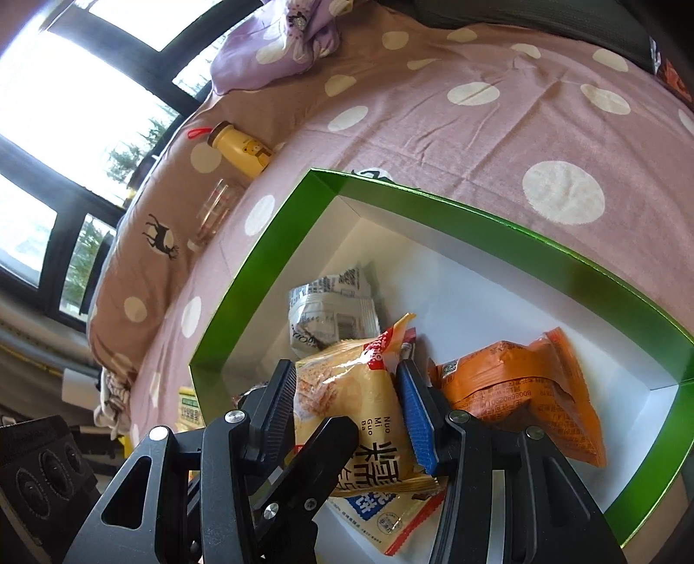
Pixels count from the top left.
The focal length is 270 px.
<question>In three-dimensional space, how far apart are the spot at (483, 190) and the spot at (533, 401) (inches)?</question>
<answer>approximately 6.6 inches</answer>
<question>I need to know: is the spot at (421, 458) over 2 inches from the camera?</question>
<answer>yes</answer>
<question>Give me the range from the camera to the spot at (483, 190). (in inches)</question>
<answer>approximately 7.0 inches</answer>
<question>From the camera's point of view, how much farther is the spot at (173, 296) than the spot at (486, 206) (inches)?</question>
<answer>approximately 14.2 inches</answer>
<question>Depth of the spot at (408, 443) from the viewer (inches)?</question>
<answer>approximately 3.8 inches</answer>
